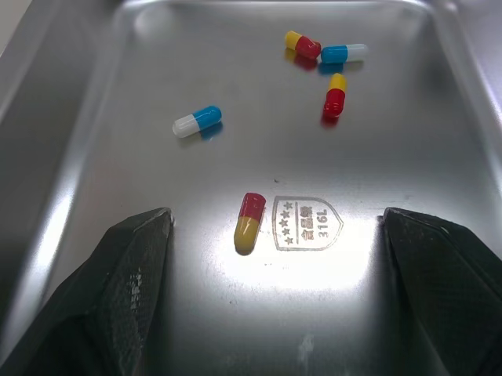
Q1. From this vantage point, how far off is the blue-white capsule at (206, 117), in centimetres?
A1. 11.4 cm or so.

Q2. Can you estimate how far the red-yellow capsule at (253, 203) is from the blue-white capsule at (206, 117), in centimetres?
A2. Best guess: 3.8 cm.

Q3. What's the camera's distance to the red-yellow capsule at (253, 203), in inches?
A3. I'd estimate 4.0 in.

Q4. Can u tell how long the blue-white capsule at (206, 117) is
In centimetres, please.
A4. Approximately 1.9 cm.

